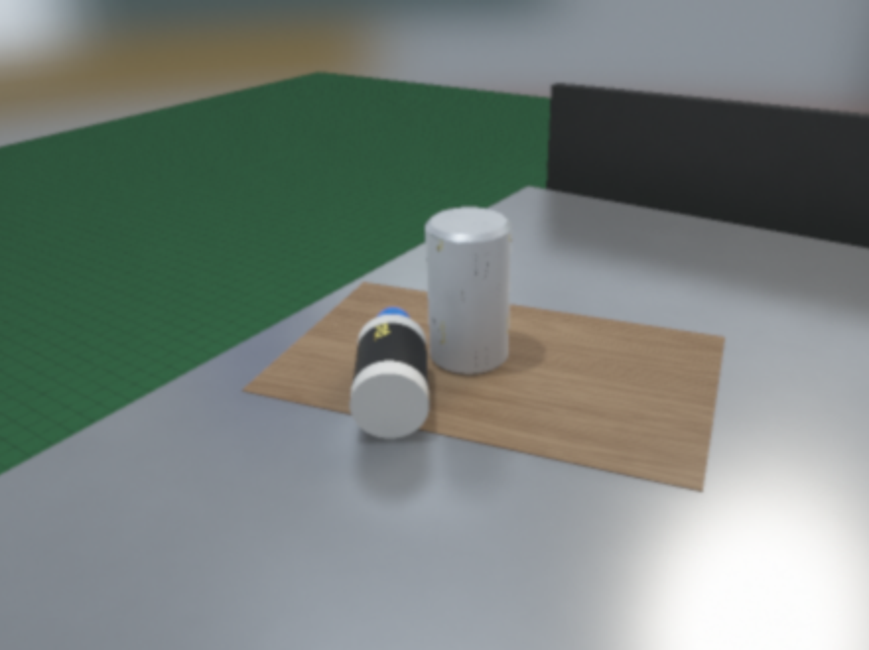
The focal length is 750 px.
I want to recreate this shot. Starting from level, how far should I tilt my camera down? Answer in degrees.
about 28 degrees
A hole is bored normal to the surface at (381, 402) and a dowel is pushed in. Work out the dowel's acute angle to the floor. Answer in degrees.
about 0 degrees
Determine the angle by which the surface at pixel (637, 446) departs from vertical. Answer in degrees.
about 90 degrees
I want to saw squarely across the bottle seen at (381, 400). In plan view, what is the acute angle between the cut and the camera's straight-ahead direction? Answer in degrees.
about 89 degrees
